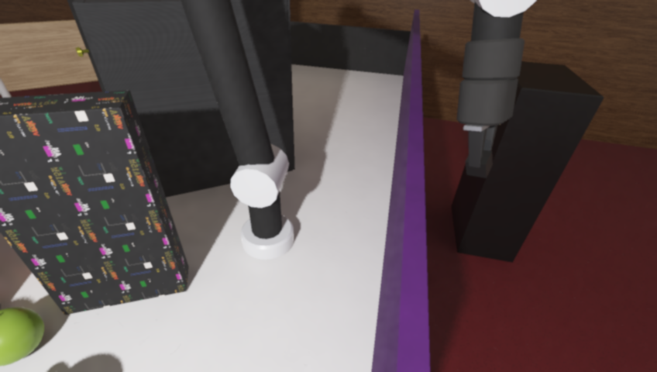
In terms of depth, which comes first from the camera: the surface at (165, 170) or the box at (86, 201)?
box at (86, 201)
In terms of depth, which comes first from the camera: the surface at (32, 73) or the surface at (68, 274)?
surface at (68, 274)
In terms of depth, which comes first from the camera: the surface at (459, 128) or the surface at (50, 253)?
surface at (50, 253)
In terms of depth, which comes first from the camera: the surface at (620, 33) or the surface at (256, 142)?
surface at (256, 142)
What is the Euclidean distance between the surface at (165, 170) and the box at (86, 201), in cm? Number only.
30.6
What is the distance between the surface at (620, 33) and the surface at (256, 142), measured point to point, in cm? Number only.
272.2
